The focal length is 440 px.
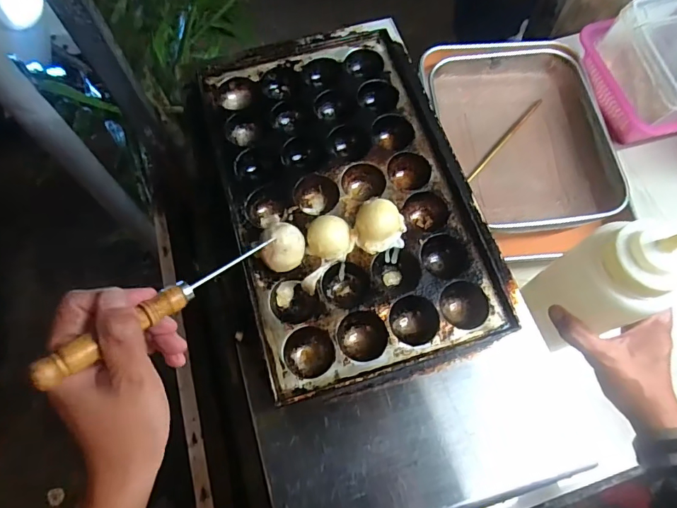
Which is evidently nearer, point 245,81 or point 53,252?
point 245,81

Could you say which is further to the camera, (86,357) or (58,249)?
(58,249)

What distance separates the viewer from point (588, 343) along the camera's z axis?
0.37 meters

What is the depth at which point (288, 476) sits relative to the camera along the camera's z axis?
1.066 ft

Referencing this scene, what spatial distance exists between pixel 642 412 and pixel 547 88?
0.49 metres

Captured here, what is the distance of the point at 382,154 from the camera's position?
412mm

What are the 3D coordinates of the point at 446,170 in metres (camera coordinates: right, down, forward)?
(0.099, -0.076, 0.405)

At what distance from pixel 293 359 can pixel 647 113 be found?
63.3cm

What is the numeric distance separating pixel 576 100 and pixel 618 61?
0.10 meters

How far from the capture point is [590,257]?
1.157ft

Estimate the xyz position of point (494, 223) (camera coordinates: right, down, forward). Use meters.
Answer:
(0.207, -0.040, 0.588)

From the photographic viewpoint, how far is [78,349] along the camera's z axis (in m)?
0.25

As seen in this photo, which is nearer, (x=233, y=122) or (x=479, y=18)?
(x=233, y=122)

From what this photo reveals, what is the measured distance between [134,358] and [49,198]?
1.58m

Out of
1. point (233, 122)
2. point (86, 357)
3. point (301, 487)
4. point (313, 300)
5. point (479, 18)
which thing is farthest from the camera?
point (479, 18)

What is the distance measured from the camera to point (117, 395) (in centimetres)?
25.8

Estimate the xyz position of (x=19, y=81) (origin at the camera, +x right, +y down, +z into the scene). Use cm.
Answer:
(-40.4, -21.9, 55.9)

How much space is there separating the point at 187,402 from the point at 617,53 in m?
0.78

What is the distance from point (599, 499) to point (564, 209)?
33.01 inches

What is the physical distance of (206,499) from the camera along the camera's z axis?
47.2 cm

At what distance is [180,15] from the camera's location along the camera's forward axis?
95.9 cm

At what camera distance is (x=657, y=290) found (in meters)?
0.32

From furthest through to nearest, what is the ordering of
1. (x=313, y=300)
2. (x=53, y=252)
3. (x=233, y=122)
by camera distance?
(x=53, y=252) > (x=233, y=122) > (x=313, y=300)
